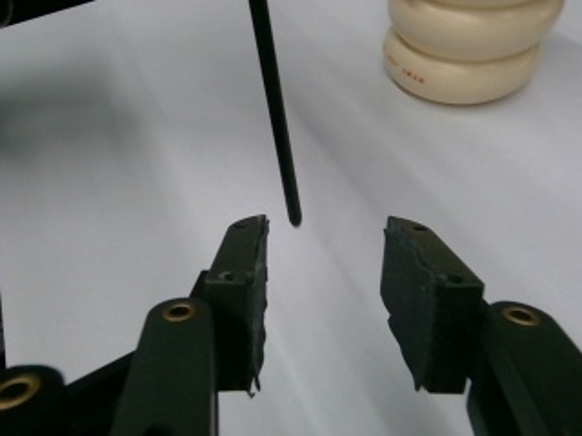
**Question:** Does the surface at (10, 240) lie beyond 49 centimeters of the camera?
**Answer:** No.

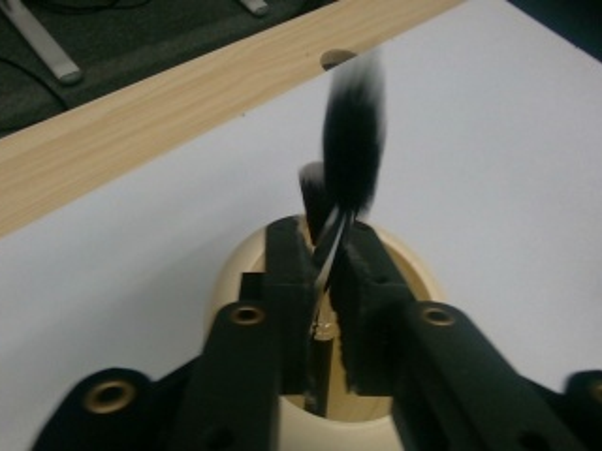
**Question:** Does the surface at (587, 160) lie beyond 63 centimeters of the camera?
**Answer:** No.

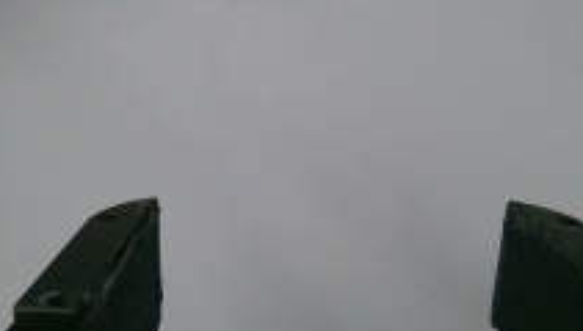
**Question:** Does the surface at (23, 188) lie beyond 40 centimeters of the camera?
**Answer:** No.

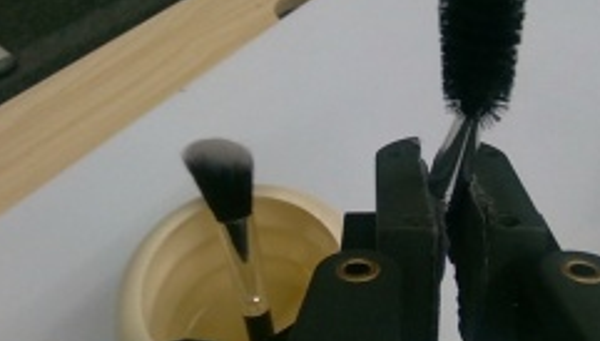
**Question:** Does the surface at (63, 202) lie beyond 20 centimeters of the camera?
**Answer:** Yes.

